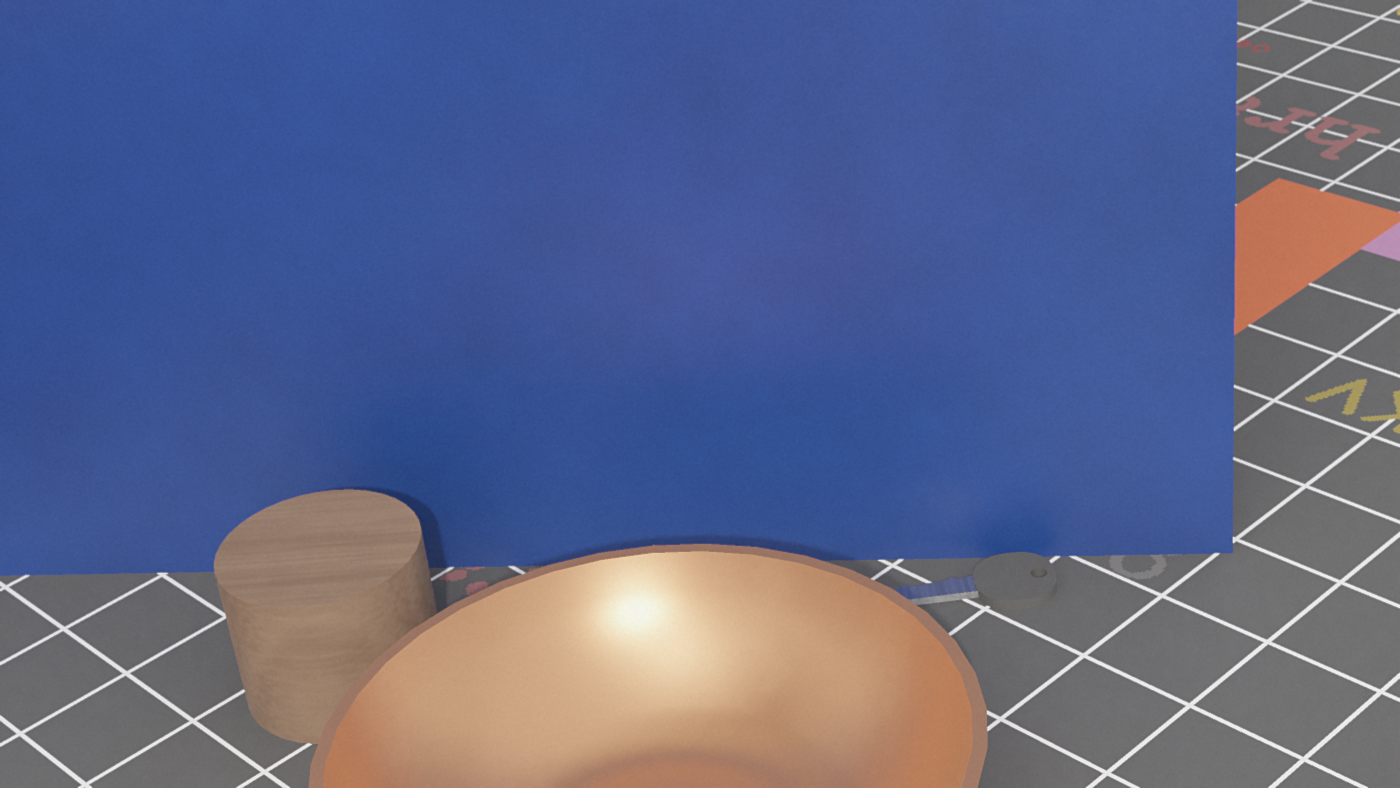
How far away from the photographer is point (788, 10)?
0.522m

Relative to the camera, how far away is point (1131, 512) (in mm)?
578

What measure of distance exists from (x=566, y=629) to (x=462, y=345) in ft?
0.258

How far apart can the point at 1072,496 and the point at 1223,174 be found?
0.092 m

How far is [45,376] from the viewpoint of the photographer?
1.956ft

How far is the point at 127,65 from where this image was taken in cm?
54.9

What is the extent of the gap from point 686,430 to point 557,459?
0.111 feet

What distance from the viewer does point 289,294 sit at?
575 millimetres

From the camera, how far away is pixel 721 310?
0.563m

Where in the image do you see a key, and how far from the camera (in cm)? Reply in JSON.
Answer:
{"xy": [995, 583], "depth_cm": 57.6}

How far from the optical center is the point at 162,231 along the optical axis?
1.871 feet

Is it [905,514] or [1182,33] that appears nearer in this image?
[1182,33]

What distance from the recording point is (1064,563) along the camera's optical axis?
585 millimetres

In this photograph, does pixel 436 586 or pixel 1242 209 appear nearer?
pixel 436 586

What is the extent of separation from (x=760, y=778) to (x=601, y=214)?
0.134 metres

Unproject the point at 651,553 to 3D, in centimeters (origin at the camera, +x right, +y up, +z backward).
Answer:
(-1.1, -3.6, -54.3)

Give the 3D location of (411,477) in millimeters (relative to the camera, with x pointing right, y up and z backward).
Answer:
(-72, -21, -599)

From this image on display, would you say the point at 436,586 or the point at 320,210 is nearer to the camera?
the point at 320,210
